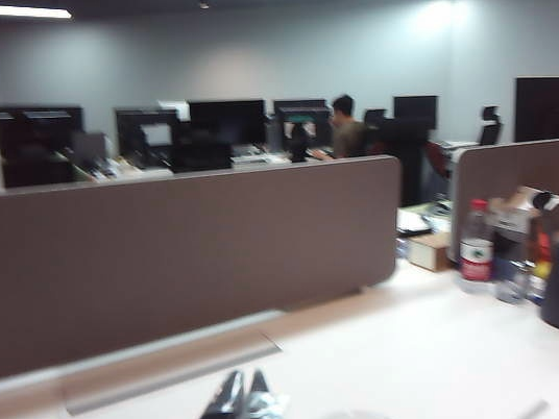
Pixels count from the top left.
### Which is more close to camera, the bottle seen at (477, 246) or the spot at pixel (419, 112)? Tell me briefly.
The bottle seen at (477, 246), by the look of it.

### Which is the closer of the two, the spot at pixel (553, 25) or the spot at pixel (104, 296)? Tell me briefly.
Looks like the spot at pixel (104, 296).

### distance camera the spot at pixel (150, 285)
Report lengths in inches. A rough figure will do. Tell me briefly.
The depth is 36 inches.

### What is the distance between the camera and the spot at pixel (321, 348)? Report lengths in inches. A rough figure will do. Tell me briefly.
Approximately 37 inches.

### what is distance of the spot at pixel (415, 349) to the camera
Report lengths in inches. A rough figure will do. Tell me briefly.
36 inches.

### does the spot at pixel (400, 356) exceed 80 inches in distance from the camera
no

